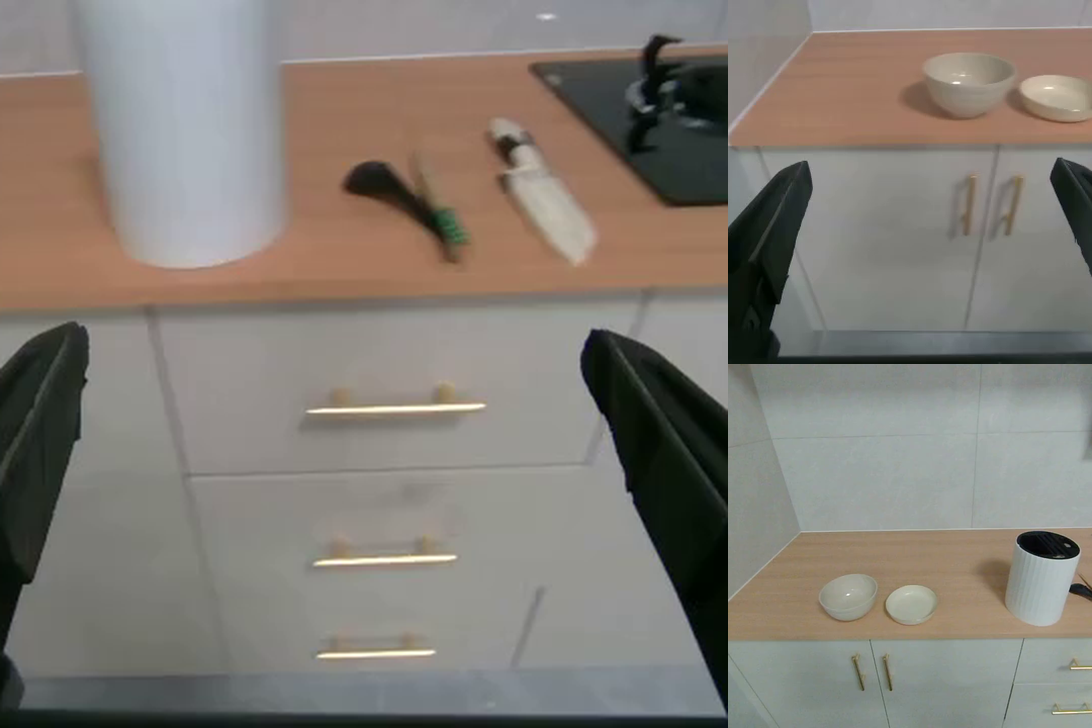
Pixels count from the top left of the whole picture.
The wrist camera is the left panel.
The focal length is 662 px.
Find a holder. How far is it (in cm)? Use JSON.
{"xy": [176, 122], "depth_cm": 40.3}
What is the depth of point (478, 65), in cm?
81.9
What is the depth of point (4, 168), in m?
0.63
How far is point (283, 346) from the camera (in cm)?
50.4
